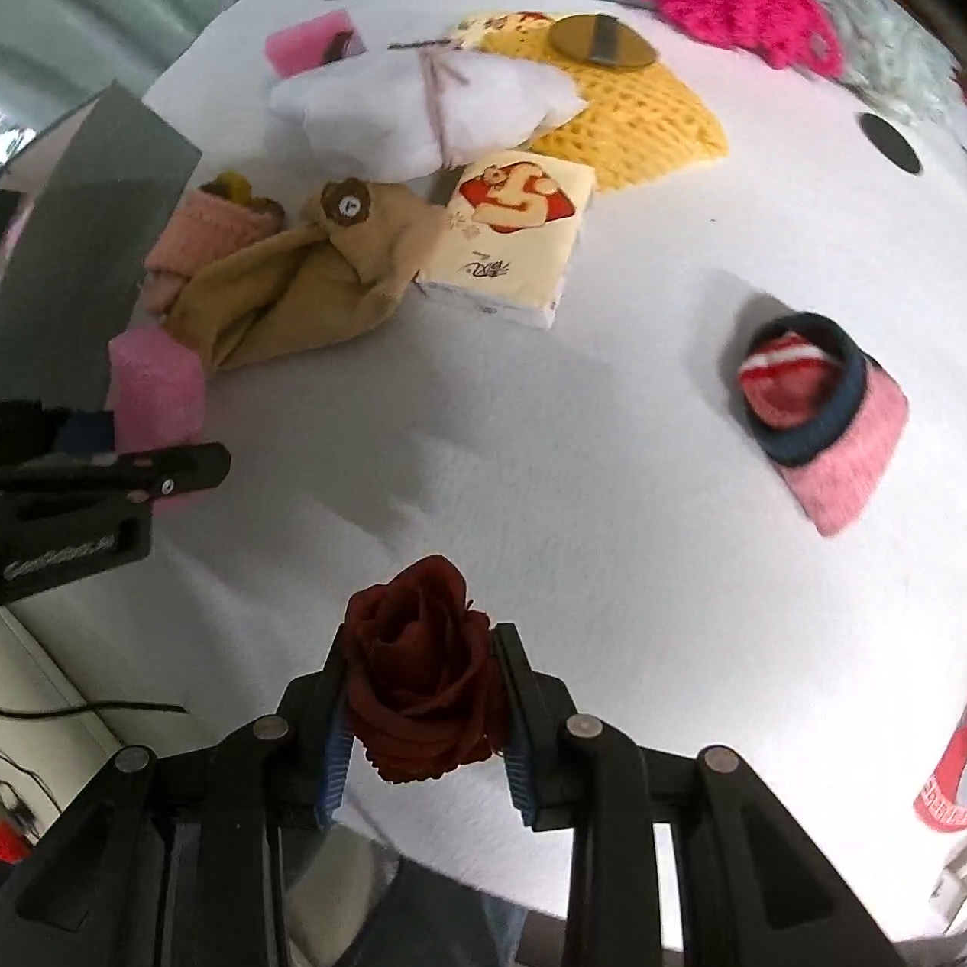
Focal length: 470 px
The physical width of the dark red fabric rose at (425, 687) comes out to 3.0cm.
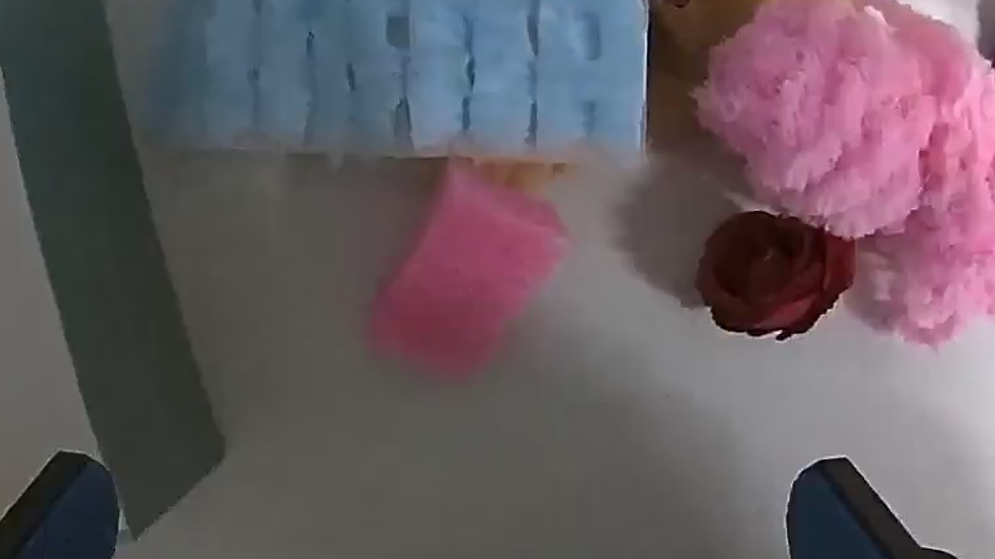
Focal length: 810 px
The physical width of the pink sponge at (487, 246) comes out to 4.1cm.
